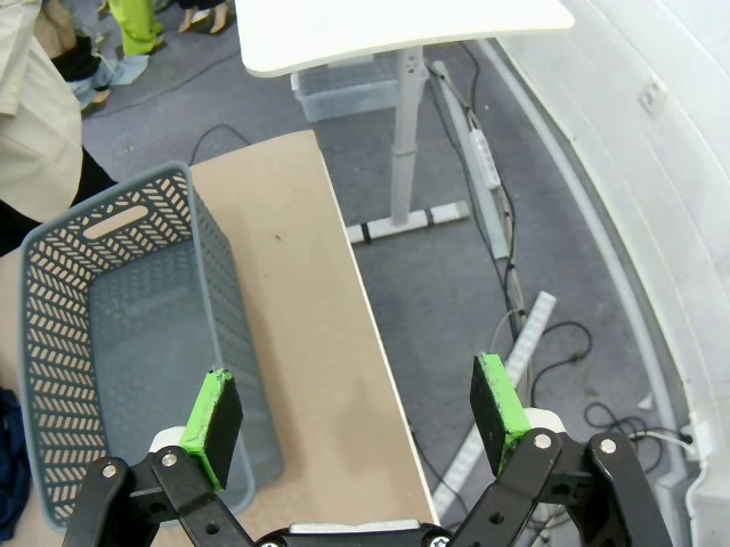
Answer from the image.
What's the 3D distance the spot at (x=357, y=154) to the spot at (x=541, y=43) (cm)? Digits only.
88.6

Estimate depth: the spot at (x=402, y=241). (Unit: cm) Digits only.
142.0

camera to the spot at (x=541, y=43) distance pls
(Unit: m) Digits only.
1.363

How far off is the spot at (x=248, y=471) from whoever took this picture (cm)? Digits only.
25.2

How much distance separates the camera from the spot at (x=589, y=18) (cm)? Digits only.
103.2

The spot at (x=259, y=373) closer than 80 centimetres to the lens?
Yes

